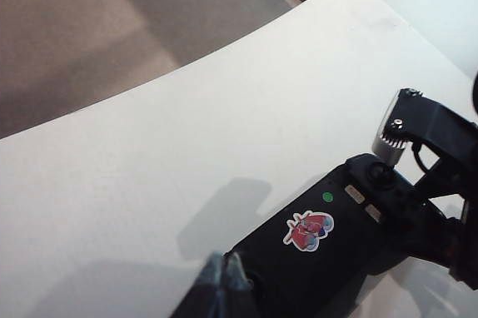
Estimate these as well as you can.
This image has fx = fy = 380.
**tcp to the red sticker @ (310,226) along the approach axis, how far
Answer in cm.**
Still 18.3cm.

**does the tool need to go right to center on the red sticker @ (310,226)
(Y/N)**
Y

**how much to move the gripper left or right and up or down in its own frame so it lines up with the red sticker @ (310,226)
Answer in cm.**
You'd move 5.1cm to the right and 16.7cm down.

